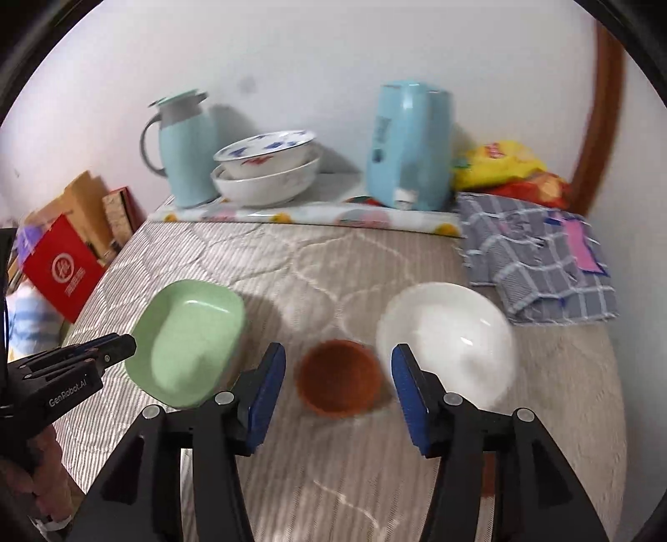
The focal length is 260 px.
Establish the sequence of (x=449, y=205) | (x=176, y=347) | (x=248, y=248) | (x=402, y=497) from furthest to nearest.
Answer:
(x=449, y=205) → (x=248, y=248) → (x=176, y=347) → (x=402, y=497)

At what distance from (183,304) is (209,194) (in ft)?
0.935

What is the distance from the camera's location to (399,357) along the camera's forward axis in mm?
105

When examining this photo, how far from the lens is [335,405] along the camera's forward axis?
0.201 meters

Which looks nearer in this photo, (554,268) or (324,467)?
(324,467)

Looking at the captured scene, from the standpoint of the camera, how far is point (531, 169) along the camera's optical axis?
0.309 meters

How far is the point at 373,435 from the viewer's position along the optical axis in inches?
7.67

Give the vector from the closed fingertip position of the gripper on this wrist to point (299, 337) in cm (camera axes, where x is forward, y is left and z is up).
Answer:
(13.5, 4.2, -2.0)

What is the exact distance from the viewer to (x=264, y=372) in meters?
0.090

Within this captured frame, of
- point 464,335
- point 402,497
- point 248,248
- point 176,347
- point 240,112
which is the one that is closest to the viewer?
point 402,497

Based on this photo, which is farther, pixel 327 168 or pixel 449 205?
pixel 327 168

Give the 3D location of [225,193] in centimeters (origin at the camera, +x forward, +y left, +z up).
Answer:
(37.8, 18.7, 14.9)

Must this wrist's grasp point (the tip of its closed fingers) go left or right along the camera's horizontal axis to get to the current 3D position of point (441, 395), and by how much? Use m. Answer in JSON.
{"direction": "right", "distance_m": 0.034}

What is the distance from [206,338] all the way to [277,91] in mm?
464

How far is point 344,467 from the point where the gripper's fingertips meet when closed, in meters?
0.127

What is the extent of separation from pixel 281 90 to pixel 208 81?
0.177 meters

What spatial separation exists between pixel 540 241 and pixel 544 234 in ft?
0.048

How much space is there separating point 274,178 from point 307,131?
0.554 feet

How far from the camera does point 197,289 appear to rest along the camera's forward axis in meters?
0.272

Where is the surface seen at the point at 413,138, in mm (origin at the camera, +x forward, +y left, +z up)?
(257, -88, 170)

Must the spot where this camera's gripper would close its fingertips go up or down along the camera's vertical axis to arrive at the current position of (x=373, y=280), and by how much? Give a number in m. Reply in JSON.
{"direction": "up", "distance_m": 0.040}

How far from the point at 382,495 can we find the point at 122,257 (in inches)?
22.40

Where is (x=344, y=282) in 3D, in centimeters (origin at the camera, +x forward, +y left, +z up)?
(31.1, -0.7, 0.2)

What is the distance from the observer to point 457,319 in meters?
0.227

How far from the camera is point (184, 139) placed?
359 mm

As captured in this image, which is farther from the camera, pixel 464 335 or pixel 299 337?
pixel 299 337

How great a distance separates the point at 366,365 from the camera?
21.6 centimetres
